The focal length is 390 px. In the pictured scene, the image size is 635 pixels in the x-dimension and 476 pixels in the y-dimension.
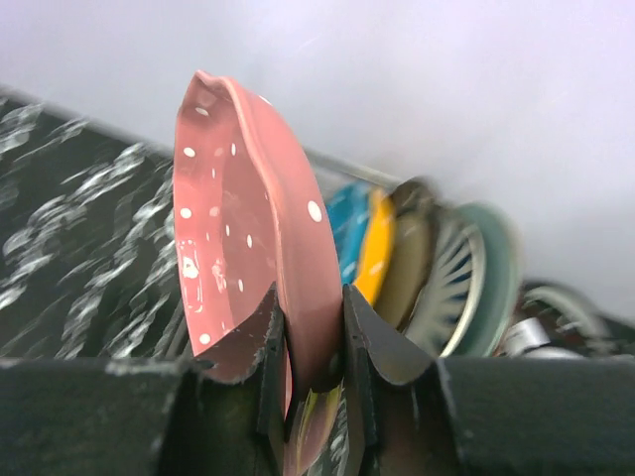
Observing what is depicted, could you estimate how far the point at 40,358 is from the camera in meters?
0.420

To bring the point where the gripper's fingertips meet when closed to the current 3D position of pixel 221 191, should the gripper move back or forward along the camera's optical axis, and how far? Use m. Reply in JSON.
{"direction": "forward", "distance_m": 0.082}

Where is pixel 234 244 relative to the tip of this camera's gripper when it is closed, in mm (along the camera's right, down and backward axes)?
(-48, -18, -75)

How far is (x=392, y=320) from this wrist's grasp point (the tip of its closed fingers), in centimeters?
19.7

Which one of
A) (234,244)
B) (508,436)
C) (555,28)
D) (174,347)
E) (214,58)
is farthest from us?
(174,347)

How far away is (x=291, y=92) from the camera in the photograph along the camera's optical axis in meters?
0.389

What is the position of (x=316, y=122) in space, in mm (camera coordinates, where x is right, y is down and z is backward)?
(-6, -128, -414)

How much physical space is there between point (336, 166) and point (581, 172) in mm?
250

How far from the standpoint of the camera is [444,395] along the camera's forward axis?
0.039 m

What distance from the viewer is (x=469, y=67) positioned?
1.019ft

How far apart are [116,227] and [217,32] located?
0.928 ft

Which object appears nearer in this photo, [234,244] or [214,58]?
[234,244]

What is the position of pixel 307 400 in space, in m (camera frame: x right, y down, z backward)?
(-0.004, 0.046, -0.113)

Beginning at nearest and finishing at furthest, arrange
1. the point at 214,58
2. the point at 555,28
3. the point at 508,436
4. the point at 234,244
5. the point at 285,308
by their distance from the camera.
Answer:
the point at 508,436 → the point at 285,308 → the point at 234,244 → the point at 555,28 → the point at 214,58

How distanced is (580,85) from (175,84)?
391 mm

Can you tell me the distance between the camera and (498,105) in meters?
0.332

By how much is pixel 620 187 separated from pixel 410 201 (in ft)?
0.653

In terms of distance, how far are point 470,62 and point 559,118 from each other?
92mm

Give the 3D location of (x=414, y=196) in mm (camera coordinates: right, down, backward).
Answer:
(90, -44, -378)

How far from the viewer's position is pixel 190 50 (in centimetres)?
38.1

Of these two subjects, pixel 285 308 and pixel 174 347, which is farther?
pixel 174 347

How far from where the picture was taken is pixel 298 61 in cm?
35.5

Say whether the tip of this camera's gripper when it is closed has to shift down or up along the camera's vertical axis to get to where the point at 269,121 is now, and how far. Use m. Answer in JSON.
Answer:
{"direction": "up", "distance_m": 0.061}

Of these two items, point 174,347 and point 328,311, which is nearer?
point 328,311

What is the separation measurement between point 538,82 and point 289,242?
0.292 m

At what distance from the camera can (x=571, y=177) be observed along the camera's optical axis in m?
0.373

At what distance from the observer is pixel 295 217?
11.7cm
